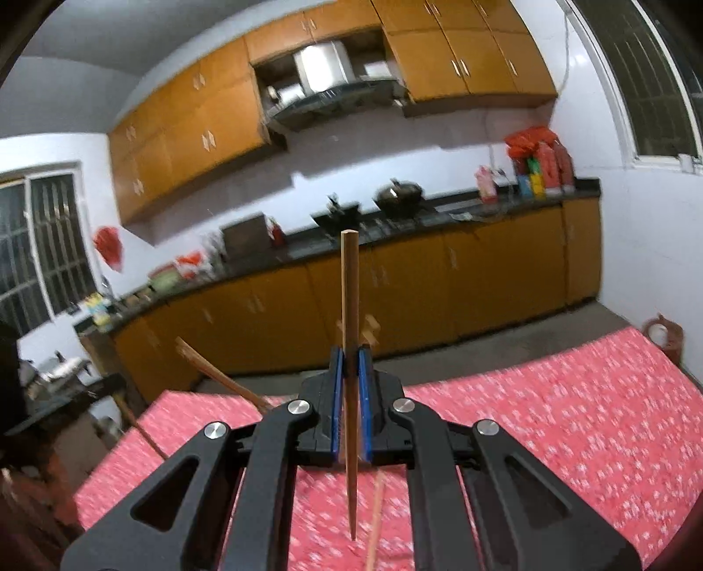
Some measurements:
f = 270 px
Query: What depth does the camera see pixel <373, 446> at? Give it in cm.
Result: Its depth is about 6.6cm.
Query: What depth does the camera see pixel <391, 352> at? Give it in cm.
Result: Its depth is about 158.6cm.
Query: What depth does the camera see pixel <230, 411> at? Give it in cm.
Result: Its depth is about 50.6cm.
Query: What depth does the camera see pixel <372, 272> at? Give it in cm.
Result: Its depth is about 143.3cm.
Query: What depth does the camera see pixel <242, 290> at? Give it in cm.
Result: Its depth is about 154.5cm.
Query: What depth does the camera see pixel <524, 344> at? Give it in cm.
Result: Its depth is about 131.1cm.
